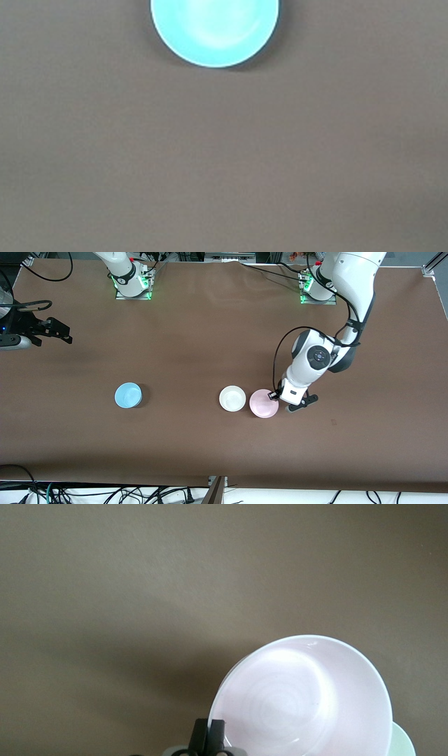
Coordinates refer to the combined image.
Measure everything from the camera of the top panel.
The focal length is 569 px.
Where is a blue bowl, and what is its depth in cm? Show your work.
Location: (215, 3)
Opposite edges: (150, 3), (280, 3)
Size in the image = 280 - 150 = 130 px
Actual size ≈ 12.4 cm
Depth = focal length * actual size / size in the image = 569 * 12.4 / 130 = 54.3 cm
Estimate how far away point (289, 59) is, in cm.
57.8
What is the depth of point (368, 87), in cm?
57.8
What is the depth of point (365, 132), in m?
0.585
